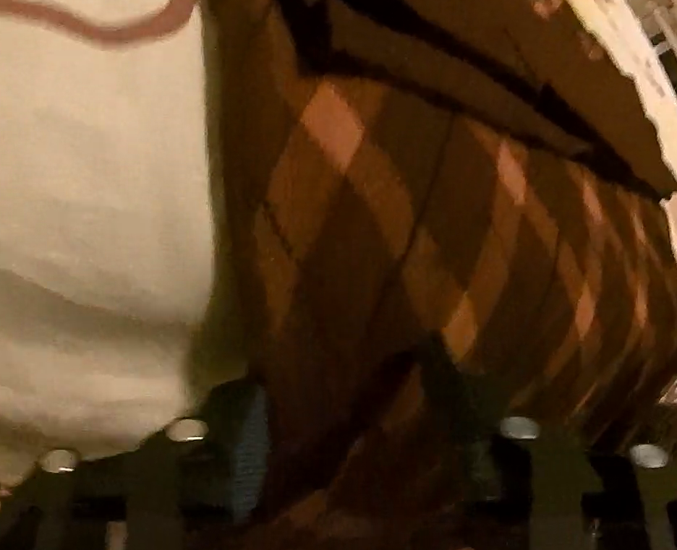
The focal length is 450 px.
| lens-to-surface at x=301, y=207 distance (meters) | 0.109 |
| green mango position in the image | Can't see any green mango. |
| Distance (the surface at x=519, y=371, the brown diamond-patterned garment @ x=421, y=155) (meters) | 0.089 |
